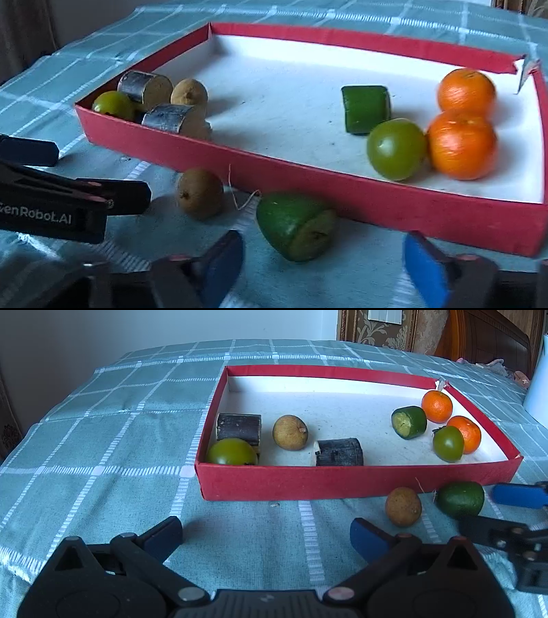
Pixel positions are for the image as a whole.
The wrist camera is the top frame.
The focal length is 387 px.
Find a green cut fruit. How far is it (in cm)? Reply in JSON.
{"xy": [297, 226], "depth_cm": 16.2}
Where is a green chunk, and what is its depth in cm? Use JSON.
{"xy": [365, 108], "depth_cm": 24.4}
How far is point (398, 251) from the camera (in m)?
0.179
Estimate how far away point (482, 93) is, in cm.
24.8
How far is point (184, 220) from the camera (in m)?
0.199
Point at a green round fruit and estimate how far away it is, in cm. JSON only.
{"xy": [396, 149], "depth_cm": 20.7}
